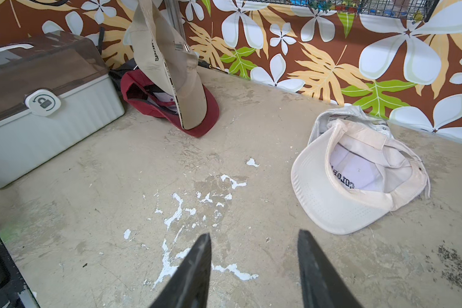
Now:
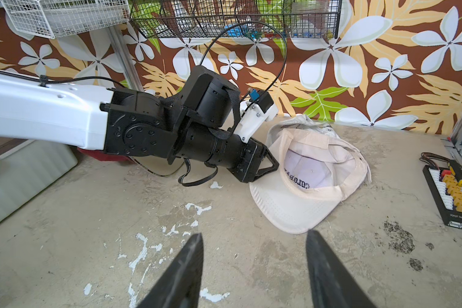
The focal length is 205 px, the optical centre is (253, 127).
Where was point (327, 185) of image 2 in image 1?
[376, 190]
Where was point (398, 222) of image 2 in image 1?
[456, 251]
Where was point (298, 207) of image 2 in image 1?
[339, 206]
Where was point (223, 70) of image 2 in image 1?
[272, 43]
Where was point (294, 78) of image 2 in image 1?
[352, 62]
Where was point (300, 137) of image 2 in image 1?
[353, 131]
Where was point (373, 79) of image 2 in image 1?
[453, 79]
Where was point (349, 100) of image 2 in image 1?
[413, 98]
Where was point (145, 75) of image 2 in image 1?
[192, 36]
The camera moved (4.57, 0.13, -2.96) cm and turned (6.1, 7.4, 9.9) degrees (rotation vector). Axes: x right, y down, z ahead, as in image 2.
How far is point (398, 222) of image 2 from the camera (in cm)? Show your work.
Match in image 1: (456, 251)
Lens distortion: small, but non-square pixels can throw off triangulation
Depth by eye ≈ 39.5 cm
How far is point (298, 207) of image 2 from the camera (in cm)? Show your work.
Match in image 1: (339, 206)
Lens distortion: small, but non-square pixels can throw off triangulation
Depth by eye ≈ 42.3 cm
